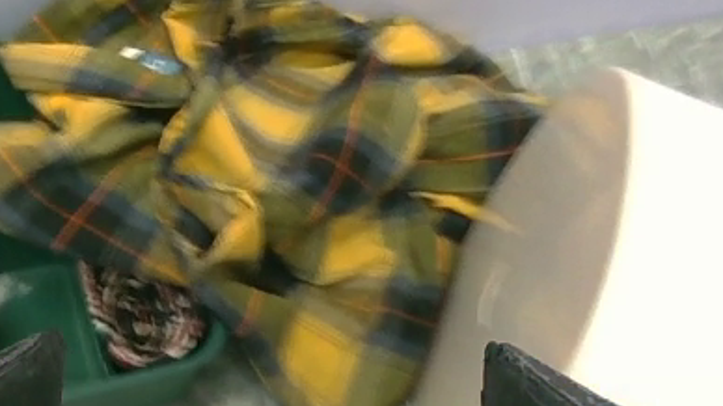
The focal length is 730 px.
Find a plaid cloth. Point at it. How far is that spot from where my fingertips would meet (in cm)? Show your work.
Where the fingertips would meet: at (270, 355), depth ≈ 14.9 cm
Plaid cloth: at (250, 144), depth ≈ 41.4 cm
Ahead = object depth - fingertip depth = 41.4 - 14.9 = 26.5 cm
Right of the fingertips ≈ -2.2 cm
Down from the fingertips ≈ -8.8 cm
Distance = sqrt(ahead^2 + right^2 + down^2) = sqrt(26.5^2 + (-2.2)^2 + (-8.8)^2) = 28.0 cm
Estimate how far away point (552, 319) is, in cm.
28.8
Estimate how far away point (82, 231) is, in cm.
37.1
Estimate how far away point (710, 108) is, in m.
0.313
